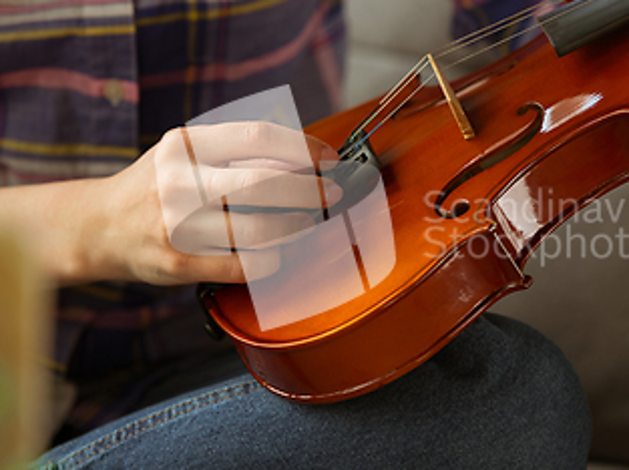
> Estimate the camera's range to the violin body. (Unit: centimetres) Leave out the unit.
39.5
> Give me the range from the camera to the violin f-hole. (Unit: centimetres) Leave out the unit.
40.5
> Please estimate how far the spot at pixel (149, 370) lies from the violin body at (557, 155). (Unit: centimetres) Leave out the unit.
26.8
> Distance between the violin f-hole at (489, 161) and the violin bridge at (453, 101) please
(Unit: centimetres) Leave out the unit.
3.6
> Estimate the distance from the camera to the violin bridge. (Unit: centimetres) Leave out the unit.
42.2
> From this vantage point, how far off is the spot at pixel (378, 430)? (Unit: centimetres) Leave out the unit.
40.2
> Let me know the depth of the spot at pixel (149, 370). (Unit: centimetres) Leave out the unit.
52.7
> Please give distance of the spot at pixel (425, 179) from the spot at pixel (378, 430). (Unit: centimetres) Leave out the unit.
10.8
